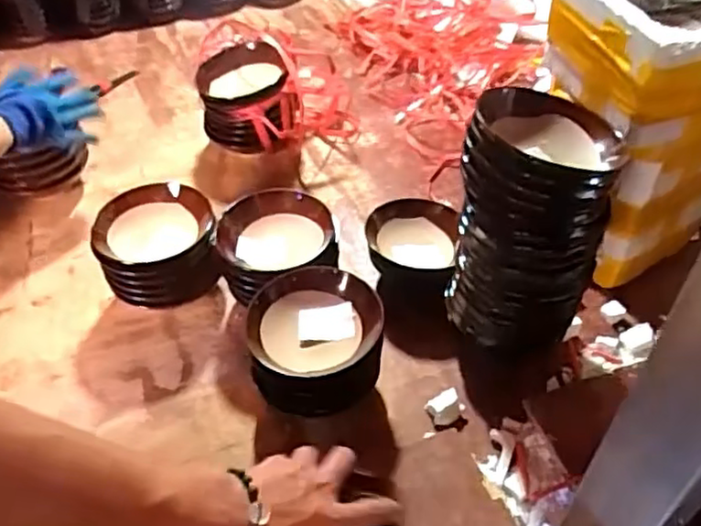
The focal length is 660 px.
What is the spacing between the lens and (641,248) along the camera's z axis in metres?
0.94

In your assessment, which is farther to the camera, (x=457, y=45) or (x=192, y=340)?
(x=457, y=45)

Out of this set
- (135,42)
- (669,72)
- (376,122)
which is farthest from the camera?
(135,42)

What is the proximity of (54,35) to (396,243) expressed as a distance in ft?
3.51

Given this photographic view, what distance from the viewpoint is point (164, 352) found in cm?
93.6

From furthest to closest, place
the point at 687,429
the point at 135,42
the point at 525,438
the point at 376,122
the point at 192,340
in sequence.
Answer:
1. the point at 135,42
2. the point at 376,122
3. the point at 192,340
4. the point at 525,438
5. the point at 687,429

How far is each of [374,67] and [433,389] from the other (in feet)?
2.67

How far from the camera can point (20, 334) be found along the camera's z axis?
98.4cm

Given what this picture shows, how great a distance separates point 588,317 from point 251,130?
0.64m

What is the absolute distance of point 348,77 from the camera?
1.46 m

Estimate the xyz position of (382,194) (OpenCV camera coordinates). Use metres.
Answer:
(0.056, -0.119, 1.160)

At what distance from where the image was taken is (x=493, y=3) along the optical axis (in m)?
1.45

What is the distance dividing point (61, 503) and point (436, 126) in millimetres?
996

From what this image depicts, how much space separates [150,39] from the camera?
158.1cm

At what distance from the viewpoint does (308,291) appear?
852mm

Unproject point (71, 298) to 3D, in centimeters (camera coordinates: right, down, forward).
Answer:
(-42.5, 5.4, 103.1)

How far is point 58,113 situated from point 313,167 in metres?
0.42

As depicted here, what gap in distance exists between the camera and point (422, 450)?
0.78m

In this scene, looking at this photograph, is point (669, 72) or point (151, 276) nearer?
point (669, 72)

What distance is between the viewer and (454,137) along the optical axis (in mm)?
1240

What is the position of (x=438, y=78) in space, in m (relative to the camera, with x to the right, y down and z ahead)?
(0.181, -0.376, 1.356)

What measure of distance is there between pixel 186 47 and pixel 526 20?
0.76 m

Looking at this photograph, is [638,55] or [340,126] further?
[340,126]
